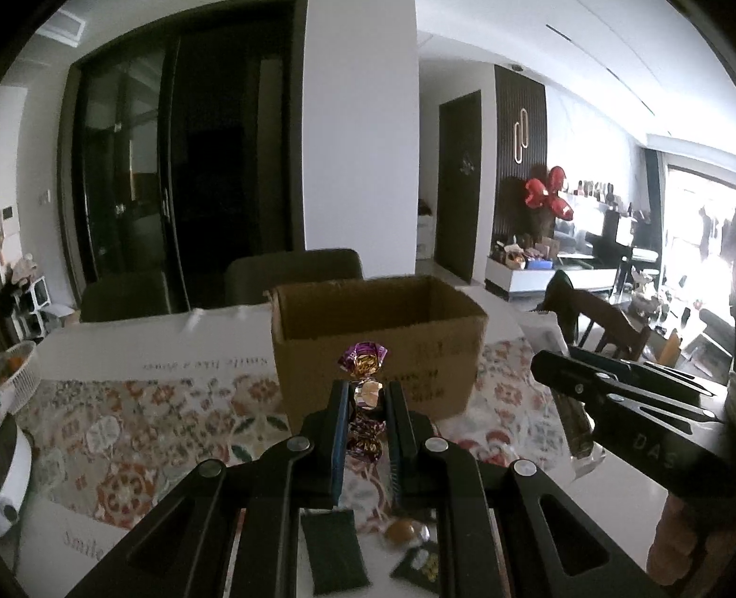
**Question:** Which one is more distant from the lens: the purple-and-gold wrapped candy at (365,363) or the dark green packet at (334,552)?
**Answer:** The dark green packet.

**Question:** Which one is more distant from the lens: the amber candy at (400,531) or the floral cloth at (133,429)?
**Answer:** The floral cloth.

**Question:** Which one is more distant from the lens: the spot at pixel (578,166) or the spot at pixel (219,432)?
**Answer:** The spot at pixel (578,166).

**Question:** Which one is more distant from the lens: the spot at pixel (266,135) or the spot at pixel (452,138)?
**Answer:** The spot at pixel (452,138).

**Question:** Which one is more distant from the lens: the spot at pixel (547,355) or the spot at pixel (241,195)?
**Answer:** The spot at pixel (241,195).

